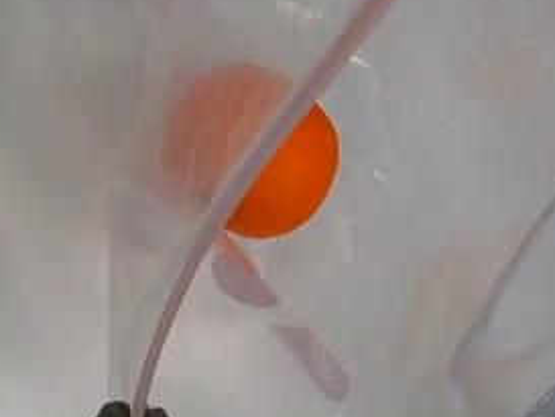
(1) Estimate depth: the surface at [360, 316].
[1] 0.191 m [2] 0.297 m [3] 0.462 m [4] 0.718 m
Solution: [3]
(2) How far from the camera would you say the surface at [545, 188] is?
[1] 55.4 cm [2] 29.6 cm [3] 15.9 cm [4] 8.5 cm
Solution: [1]
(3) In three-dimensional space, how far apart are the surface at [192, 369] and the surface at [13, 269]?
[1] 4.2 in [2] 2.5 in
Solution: [1]
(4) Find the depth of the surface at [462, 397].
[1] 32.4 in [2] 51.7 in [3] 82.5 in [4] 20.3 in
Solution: [4]
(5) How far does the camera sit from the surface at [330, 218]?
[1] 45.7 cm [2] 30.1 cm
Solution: [1]
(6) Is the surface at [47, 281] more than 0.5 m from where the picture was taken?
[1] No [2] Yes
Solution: [1]
